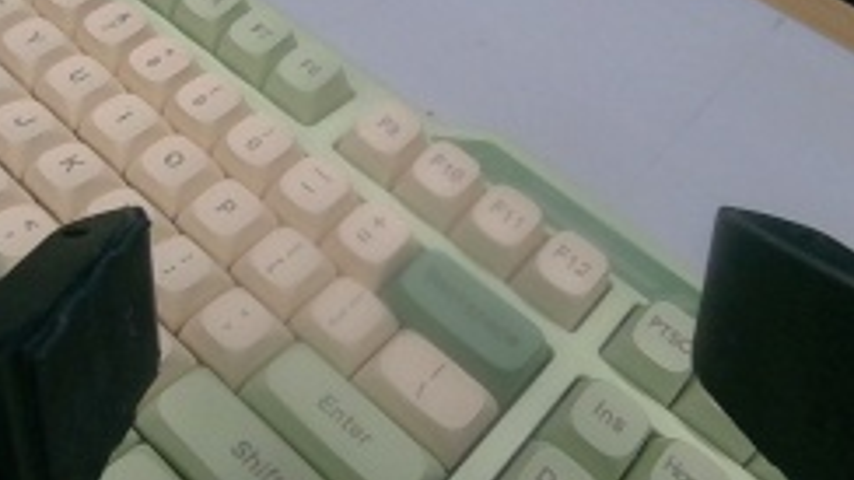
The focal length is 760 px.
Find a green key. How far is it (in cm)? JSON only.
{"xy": [446, 306], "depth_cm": 16.7}
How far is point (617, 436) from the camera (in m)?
0.15
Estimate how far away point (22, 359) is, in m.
0.07
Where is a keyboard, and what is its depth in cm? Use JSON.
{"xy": [435, 467], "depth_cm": 15.0}
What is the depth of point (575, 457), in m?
0.15
